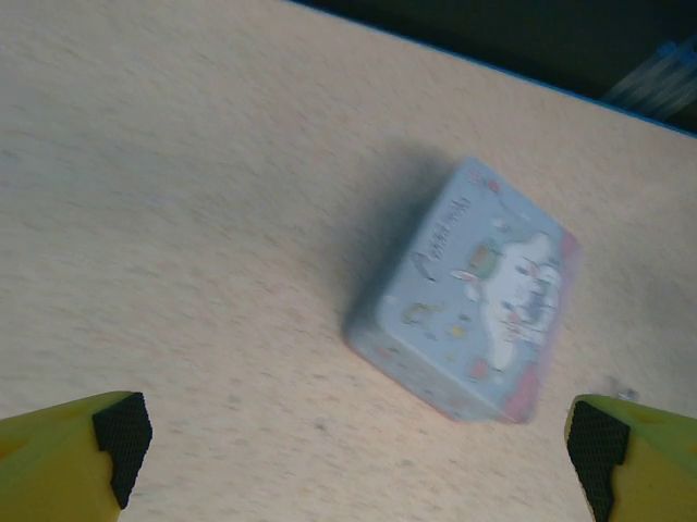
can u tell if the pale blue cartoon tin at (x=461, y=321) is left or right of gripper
right
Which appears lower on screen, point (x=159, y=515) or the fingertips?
point (x=159, y=515)
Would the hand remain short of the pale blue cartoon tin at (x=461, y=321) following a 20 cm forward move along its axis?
no
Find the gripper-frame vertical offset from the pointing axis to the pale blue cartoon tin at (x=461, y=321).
9.4 cm down
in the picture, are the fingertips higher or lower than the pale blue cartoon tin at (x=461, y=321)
lower
